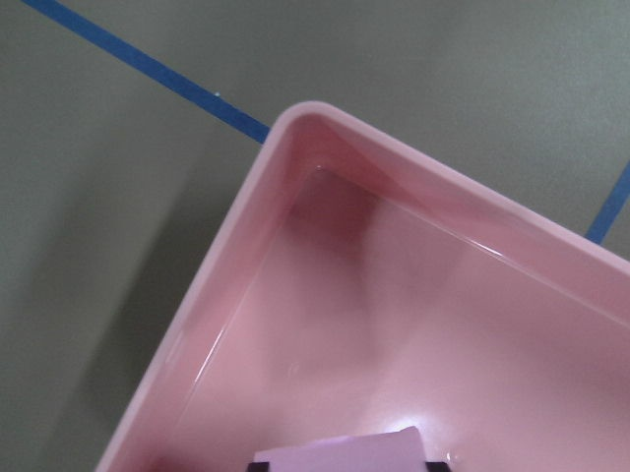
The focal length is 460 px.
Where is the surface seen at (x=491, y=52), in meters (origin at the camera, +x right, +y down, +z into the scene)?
(0.097, -0.102, 0.250)

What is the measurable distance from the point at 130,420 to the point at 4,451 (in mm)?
176

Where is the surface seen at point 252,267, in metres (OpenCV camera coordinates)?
(-0.035, 0.017, 0.259)

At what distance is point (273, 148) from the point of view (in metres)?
0.16

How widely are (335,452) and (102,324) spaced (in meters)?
0.18

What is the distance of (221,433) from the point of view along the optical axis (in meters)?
0.27

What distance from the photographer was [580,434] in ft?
0.85

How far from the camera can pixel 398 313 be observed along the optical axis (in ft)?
0.85

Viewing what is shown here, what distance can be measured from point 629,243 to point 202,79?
0.840ft

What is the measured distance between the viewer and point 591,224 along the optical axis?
0.25 metres

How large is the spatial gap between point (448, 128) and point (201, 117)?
13.9 cm

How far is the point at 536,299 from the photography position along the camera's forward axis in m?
0.26

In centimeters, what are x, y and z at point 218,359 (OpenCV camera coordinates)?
(-5.7, 7.1, 26.6)

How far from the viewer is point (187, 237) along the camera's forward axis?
0.26 m

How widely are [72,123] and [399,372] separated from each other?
0.24 m

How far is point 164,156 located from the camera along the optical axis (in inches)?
10.28

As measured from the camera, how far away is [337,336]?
262 mm

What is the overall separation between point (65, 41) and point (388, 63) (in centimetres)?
18.4
